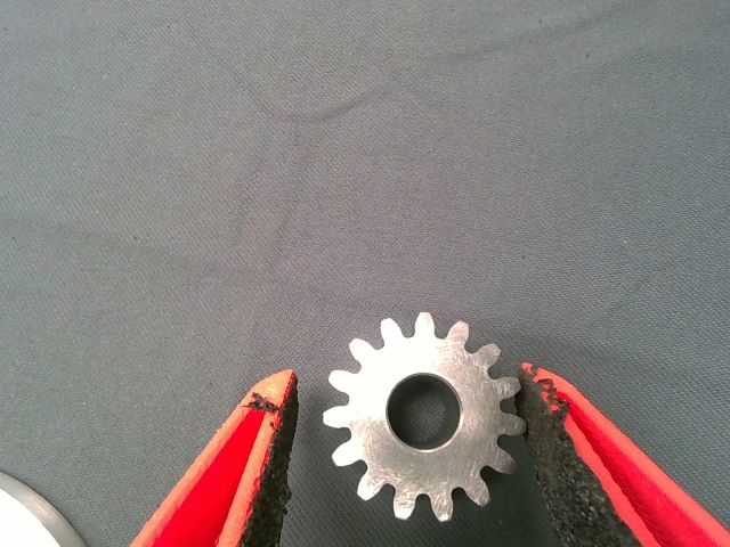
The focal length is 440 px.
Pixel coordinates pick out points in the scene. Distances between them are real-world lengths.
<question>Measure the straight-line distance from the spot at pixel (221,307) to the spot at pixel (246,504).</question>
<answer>0.070 m</answer>
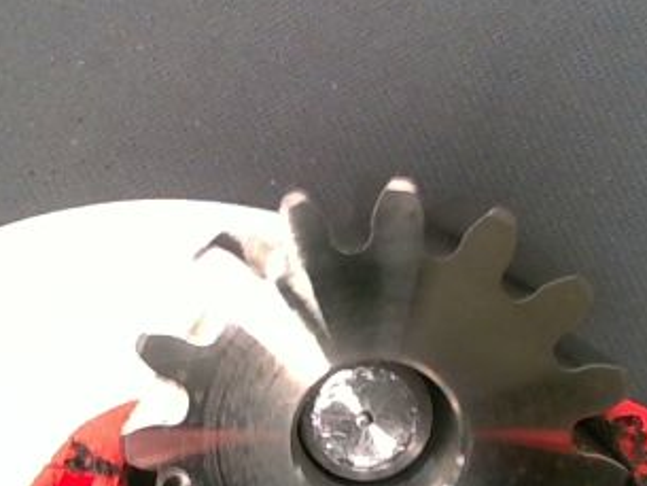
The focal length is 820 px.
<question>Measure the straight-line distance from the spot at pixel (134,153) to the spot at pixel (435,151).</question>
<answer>0.043 m</answer>
